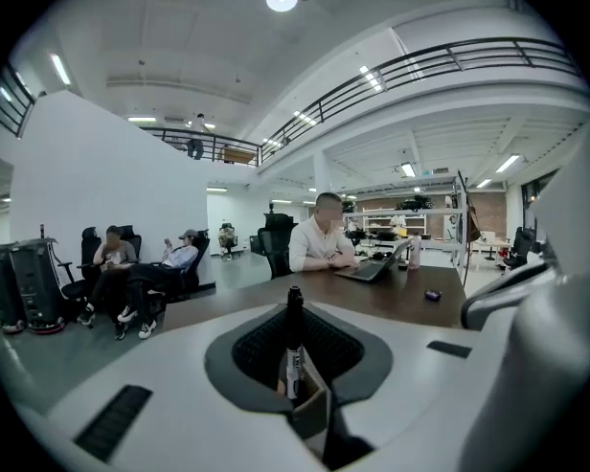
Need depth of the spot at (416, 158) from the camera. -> Approx. 238.6 cm.
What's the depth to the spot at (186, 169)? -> Approx. 179.9 cm.
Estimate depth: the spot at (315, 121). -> Approx. 284.4 cm.
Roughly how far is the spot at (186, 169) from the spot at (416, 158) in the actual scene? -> Approx. 441.7 cm.
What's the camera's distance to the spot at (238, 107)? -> Approx. 430.0 cm.
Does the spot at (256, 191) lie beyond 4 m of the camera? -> Yes.
